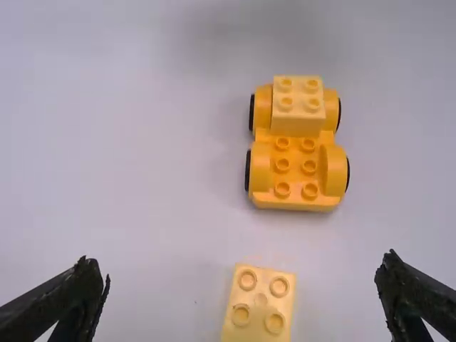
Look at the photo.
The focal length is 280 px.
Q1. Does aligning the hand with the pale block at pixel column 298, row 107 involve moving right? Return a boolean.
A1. True

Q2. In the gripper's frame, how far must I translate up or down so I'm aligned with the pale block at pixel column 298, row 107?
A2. Up by 3.5 centimetres

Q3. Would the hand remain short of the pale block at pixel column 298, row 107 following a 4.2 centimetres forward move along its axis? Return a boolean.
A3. True

